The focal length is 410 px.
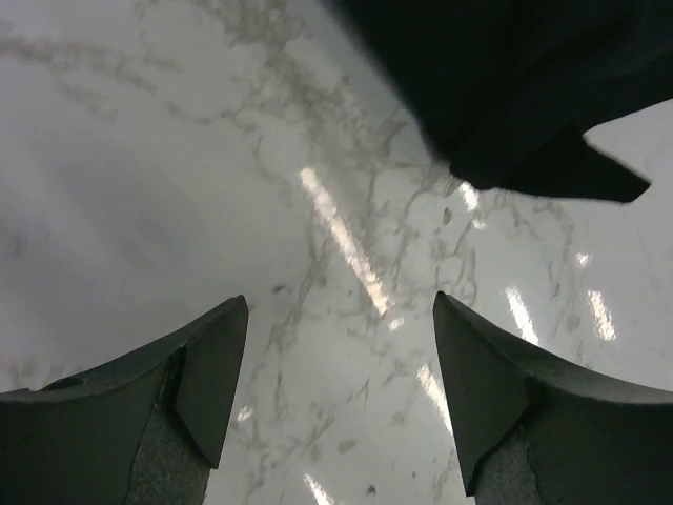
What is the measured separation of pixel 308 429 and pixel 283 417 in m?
0.016

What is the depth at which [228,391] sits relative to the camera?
126mm

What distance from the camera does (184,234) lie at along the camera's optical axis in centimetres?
16.1

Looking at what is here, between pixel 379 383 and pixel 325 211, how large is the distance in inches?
3.64

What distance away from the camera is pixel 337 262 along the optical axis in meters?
0.189

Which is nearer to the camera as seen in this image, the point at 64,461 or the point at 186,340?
the point at 64,461

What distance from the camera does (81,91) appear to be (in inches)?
5.50

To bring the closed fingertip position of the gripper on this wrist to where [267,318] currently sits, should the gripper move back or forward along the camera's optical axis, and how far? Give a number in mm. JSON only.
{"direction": "forward", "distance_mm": 31}

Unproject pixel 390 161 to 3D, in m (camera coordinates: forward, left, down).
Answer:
(0.192, -0.022, -0.043)

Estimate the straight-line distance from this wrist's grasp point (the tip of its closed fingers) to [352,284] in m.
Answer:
0.046

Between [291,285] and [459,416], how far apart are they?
91mm

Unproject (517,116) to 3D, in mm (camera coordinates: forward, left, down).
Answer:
(149, -64, -50)

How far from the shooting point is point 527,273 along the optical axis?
240mm

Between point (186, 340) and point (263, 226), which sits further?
point (263, 226)

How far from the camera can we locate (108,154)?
0.479 feet

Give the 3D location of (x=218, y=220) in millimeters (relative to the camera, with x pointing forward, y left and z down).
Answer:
(165, 50, -14)

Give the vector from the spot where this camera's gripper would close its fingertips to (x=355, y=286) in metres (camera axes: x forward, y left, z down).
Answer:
(0.046, -0.008, -0.003)

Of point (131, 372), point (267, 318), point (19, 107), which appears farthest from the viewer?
point (267, 318)

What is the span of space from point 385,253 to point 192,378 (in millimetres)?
120

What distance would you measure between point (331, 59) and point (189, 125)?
6.6 centimetres

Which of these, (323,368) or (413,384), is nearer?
(323,368)

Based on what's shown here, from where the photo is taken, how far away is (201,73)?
0.154m

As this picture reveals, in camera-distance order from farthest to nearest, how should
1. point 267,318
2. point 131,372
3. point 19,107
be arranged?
1. point 267,318
2. point 19,107
3. point 131,372

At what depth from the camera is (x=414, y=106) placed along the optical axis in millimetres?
192

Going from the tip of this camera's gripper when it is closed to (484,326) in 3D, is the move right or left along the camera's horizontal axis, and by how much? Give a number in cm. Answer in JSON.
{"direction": "right", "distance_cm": 4.0}

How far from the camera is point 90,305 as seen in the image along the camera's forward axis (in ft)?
0.496

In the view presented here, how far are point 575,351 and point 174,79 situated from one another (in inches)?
10.98
